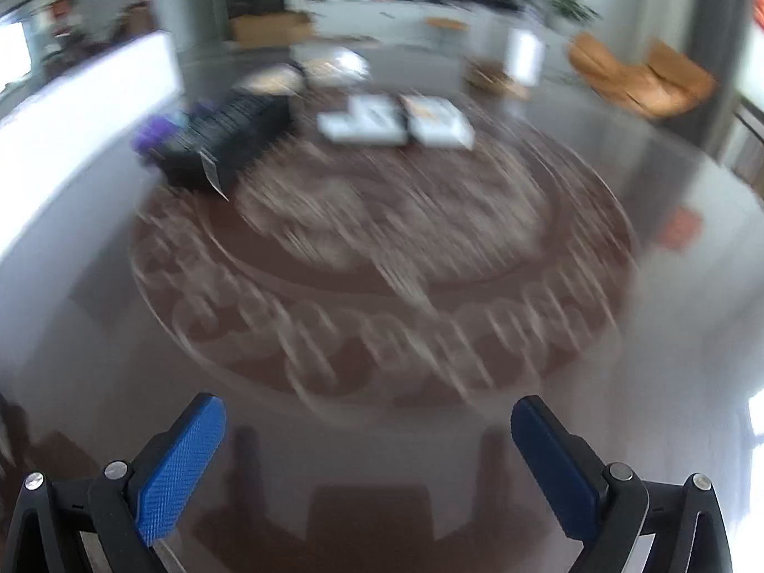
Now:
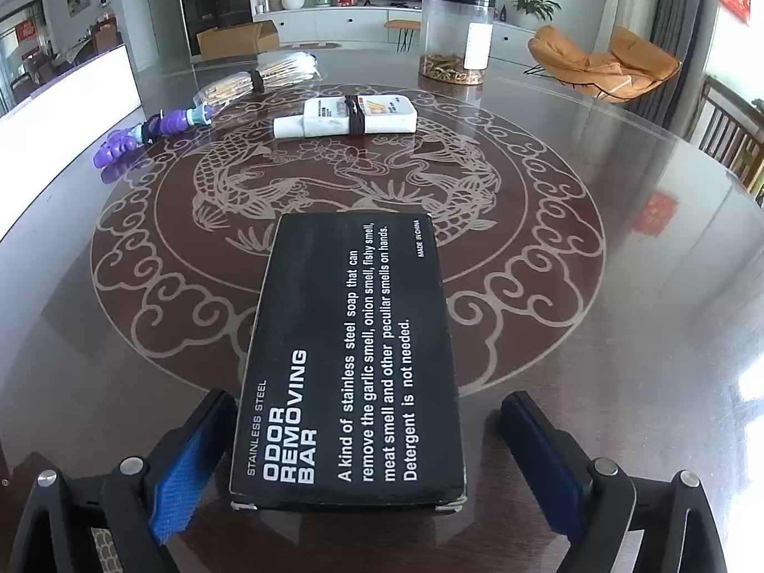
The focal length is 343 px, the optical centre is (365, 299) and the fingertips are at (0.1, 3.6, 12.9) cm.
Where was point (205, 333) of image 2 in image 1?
[250, 327]
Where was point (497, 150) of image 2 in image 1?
[534, 160]
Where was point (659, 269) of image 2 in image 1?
[680, 285]
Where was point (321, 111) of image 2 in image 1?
[368, 113]
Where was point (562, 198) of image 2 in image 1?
[593, 210]
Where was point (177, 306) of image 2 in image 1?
[221, 299]
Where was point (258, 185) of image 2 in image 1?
[306, 184]
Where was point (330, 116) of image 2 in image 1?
[378, 119]
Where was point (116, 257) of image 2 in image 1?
[156, 244]
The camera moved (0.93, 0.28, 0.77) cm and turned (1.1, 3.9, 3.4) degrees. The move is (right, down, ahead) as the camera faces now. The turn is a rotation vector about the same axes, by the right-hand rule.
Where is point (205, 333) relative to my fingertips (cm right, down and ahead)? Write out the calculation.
Same point in image 1: (250, 327)
Lens distortion: too large to triangulate
Depth ≈ 13.8 cm
Right of the camera ≈ -7.0 cm
Down from the camera ≈ 1.5 cm
Offset = (right, down, depth) − fingertips = (-7.0, 1.5, 13.8) − (0.1, 3.6, 12.9) = (-7.1, -2.1, 0.9) cm
Is that point where the fingertips would close? no
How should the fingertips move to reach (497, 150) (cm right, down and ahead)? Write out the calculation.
Same point in image 1: (534, 160)
Lens distortion: too large to triangulate
Depth ≈ 23.1 cm
Right of the camera ≈ 10.1 cm
Down from the camera ≈ -11.4 cm
Offset = (right, down, depth) − fingertips = (10.1, -11.4, 23.1) − (0.1, 3.6, 12.9) = (10.0, -15.0, 10.2) cm
Is that point where the fingertips would close? no
